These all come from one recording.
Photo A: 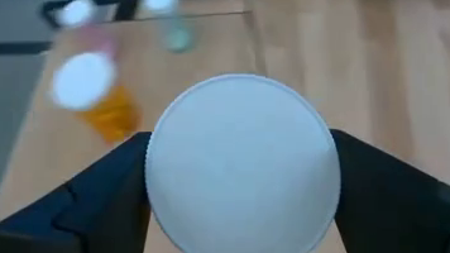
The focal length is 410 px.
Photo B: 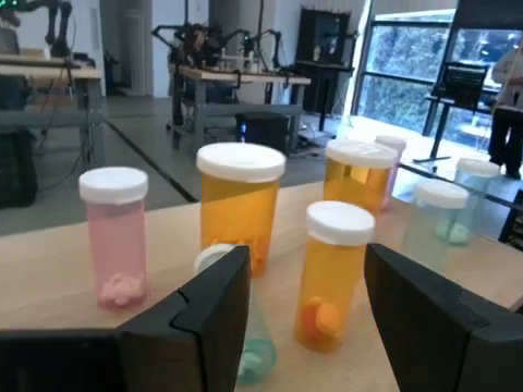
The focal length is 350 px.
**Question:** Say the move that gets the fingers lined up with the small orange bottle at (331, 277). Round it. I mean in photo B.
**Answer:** To center the small orange bottle at (331, 277) on the tool axis, the gripper moves 1 cm right and 2 cm down.

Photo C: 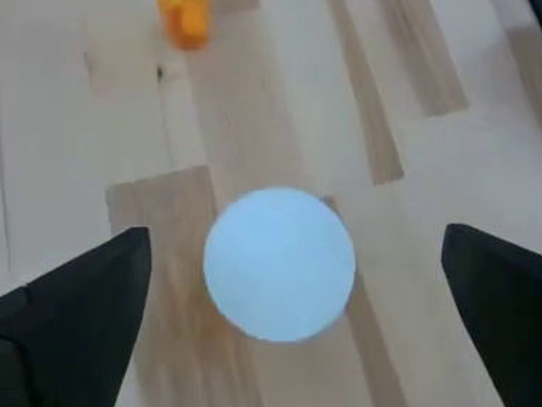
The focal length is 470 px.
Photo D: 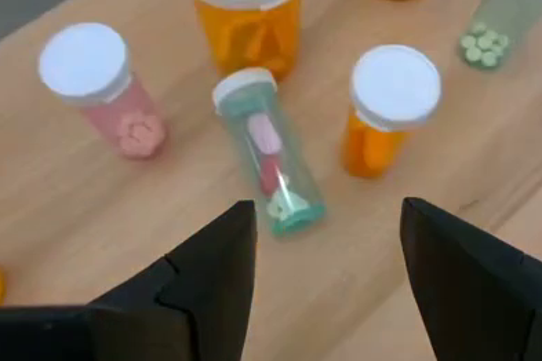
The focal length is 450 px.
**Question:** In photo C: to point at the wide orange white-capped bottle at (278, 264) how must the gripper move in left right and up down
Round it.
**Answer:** Before approaching the wide orange white-capped bottle at (278, 264), the arm must first move 0 cm left and 2 cm down.

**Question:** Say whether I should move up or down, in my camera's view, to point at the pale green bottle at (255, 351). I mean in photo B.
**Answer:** In the gripper's camera frame, the direction toward the pale green bottle at (255, 351) is down.

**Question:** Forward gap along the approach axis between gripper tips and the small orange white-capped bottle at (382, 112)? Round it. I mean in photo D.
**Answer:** Measured along the approach axis, the fingertips are short of the small orange white-capped bottle at (382, 112) by 3 cm.

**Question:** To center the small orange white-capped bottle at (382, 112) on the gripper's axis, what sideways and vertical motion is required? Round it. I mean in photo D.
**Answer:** The alignment correction needed for the small orange white-capped bottle at (382, 112) in the gripper frame is 2 cm right and 2 cm up.

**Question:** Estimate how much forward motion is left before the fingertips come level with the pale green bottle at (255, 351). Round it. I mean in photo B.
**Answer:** For the fingertips to be even with the pale green bottle at (255, 351), the arm must advance 2 cm.

